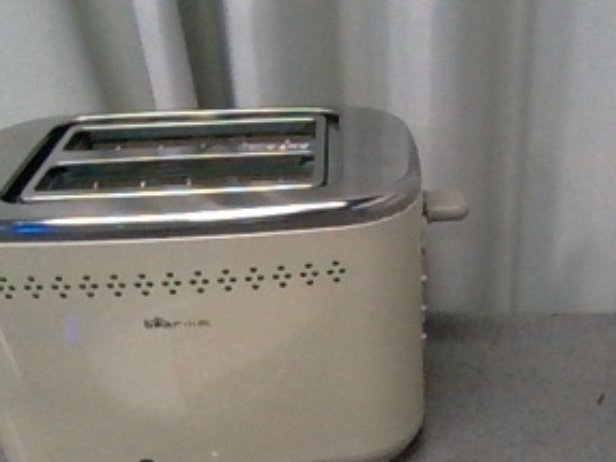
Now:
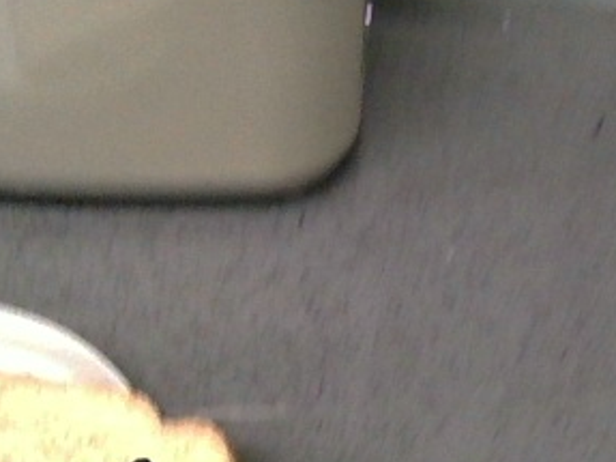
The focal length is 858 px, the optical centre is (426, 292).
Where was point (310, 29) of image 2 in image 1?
[388, 345]
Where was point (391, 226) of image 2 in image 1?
out of view
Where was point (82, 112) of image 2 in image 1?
[237, 418]
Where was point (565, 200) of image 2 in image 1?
[583, 452]
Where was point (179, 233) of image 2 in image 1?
out of view
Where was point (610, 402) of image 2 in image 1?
out of view
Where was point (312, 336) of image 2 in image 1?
out of view
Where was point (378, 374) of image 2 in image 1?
out of view
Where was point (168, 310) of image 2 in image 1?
out of view
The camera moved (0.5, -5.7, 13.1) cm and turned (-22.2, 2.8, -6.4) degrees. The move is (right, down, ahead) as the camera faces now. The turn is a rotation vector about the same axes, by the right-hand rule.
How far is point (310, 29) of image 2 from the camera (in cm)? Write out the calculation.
Match in image 1: (388, 345)
Lens distortion: small
Corrected for the turn = (388, 345) rotated by (22.2, -2.8, 6.4) degrees = (356, -5)
Disparity in x = 356 − 310 = 46 px
Pixels from centre = 356 − 426 = -70 px
Depth = (focal length × move right − pixels from centre × move ahead) / disparity = (858 × 0.5 − (-70) × 13.1) / 46 = (429 − (-917)) / 46 = 1346 / 46 = 29.3 cm
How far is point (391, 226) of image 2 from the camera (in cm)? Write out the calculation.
Match in image 1: out of view, so can't triangulate
Estimated depth ≈ 37.7 cm
